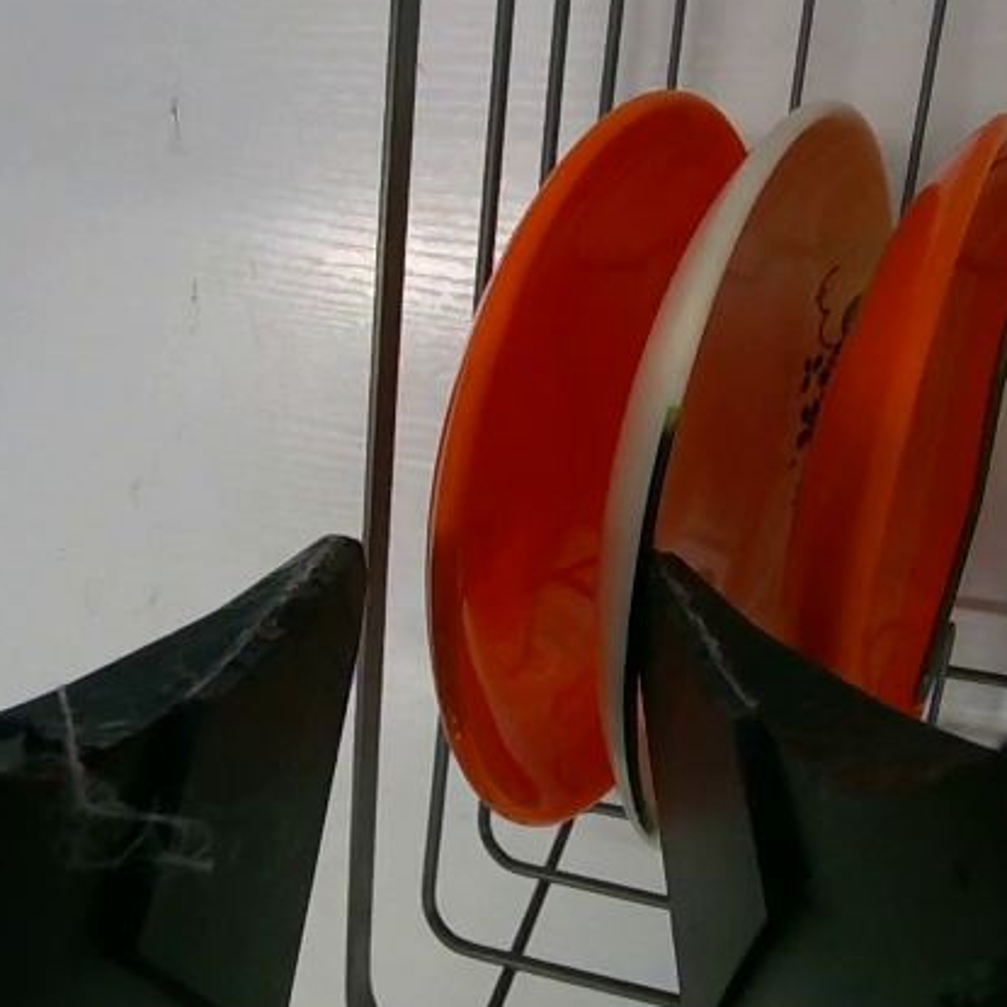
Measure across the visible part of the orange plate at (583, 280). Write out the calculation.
Real size: about 12.3 cm
Opposite edges: (487, 803), (634, 100)
Size in pixels = sqrt((634 - 487)^2 + (803 - 100)^2) = 718 px
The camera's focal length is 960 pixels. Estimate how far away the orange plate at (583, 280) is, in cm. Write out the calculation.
Distance from the camera = focal length * real size / size in pixels = 960 * 12.3 / 718 = 16.4 cm
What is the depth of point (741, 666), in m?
0.09
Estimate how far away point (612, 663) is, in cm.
14.0
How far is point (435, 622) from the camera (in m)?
0.15
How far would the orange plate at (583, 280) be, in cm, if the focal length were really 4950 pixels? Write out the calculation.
Distance from the camera = focal length * real size / size in pixels = 4950 * 12.3 / 718 = 84.8 cm
